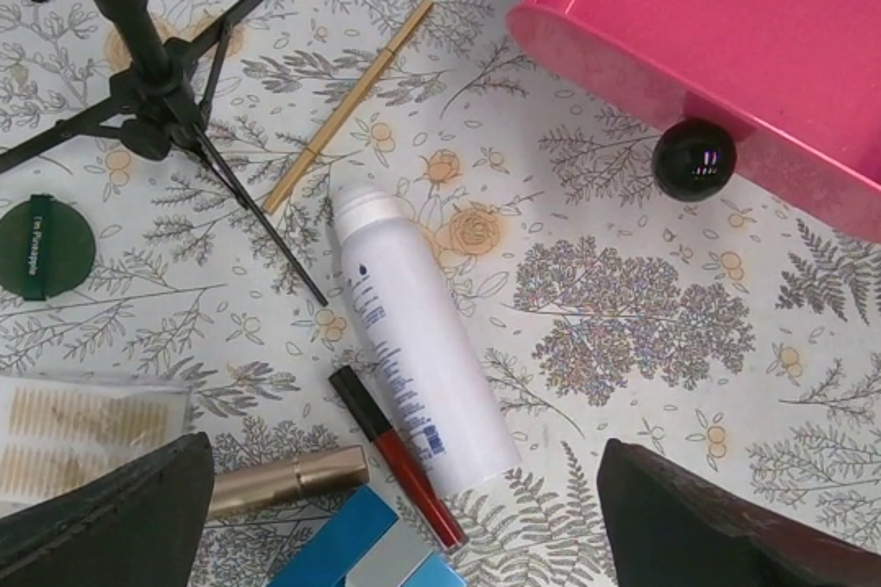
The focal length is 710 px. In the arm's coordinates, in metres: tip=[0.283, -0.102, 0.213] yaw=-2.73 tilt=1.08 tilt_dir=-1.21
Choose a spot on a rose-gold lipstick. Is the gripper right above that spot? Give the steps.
Rose-gold lipstick: at (288, 479)
Where the gripper would land: (376, 486)
Offset right in the picture ≈ -0.039 m
Offset up in the picture ≈ 0.005 m
Picture right, in the arm's axes = (cos(yaw), sin(yaw)) = (cos(-2.73), sin(-2.73)) = (-0.916, -0.400)
Picture up, in the arm's axes = (-sin(yaw), cos(yaw)) = (0.400, -0.916)
Move = offset right * picture right + offset up * picture up = -0.039 * (-0.916, -0.400) + 0.005 * (0.400, -0.916) = (0.038, 0.011) m
New position = tip + move = (0.283, -0.102) + (0.038, 0.011) = (0.321, -0.091) m
Length of the move = sqrt(0.038^2 + 0.011^2) = 0.040 m
Lined up (within 0.02 m)? 0.040 >= 0.02, so no
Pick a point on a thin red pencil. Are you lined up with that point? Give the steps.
Thin red pencil: at (394, 457)
Where the gripper would land: (376, 486)
Offset right in the picture ≈ 0.011 m
Offset up in the picture ≈ 0.017 m
Picture right, in the arm's axes = (cos(yaw), sin(yaw)) = (cos(-2.73), sin(-2.73)) = (-0.916, -0.400)
Picture up, in the arm's axes = (-sin(yaw), cos(yaw)) = (0.400, -0.916)
Move = offset right * picture right + offset up * picture up = 0.011 * (-0.916, -0.400) + 0.017 * (0.400, -0.916) = (-0.003, -0.020) m
New position = tip + move = (0.283, -0.102) + (-0.003, -0.020) = (0.280, -0.122) m
Length of the move = sqrt((-0.003)^2 + (-0.020)^2) = 0.02022 m
Lined up (within 0.02 m)? 0.02022 >= 0.02, so no
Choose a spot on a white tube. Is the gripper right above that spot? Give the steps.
White tube: at (422, 355)
Where the gripper would land: (376, 486)
Offset right in the picture ≈ 0.022 m
Offset up in the picture ≈ 0.059 m
Picture right, in the arm's axes = (cos(yaw), sin(yaw)) = (cos(-2.73), sin(-2.73)) = (-0.916, -0.400)
Picture up, in the arm's axes = (-sin(yaw), cos(yaw)) = (0.400, -0.916)
Move = offset right * picture right + offset up * picture up = 0.022 * (-0.916, -0.400) + 0.059 * (0.400, -0.916) = (0.003, -0.063) m
New position = tip + move = (0.283, -0.102) + (0.003, -0.063) = (0.286, -0.165) m
Length of the move = sqrt(0.003^2 + (-0.063)^2) = 0.063 m
Lined up (within 0.02 m)? 0.063 >= 0.02, so no
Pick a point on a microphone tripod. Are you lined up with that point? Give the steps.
Microphone tripod: at (149, 102)
Where the gripper would land: (376, 486)
Offset right in the picture ≈ -0.099 m
Offset up in the picture ≈ 0.162 m
Picture right, in the arm's axes = (cos(yaw), sin(yaw)) = (cos(-2.73), sin(-2.73)) = (-0.916, -0.400)
Picture up, in the arm's axes = (-sin(yaw), cos(yaw)) = (0.400, -0.916)
Move = offset right * picture right + offset up * picture up = -0.099 * (-0.916, -0.400) + 0.162 * (0.400, -0.916) = (0.155, -0.109) m
New position = tip + move = (0.283, -0.102) + (0.155, -0.109) = (0.438, -0.211) m
Length of the move = sqrt(0.155^2 + (-0.109)^2) = 0.189 m
Lined up (within 0.02 m)? 0.189 >= 0.02, so no
